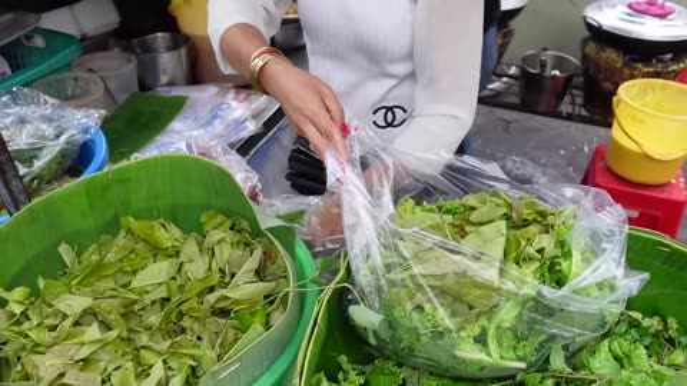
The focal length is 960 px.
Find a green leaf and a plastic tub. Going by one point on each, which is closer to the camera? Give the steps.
Green leaf: pixel (156, 273), depth ≈ 119.9 cm
Plastic tub: pixel (73, 89), depth ≈ 167.9 cm
Compare the depths: 119.9 < 167.9
Answer: green leaf
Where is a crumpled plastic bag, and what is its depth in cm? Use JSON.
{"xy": [475, 262], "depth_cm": 106.6}
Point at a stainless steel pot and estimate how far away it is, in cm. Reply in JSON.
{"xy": [546, 80], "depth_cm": 242.0}
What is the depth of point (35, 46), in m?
1.750
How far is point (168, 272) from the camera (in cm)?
120.2
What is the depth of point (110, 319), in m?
1.150
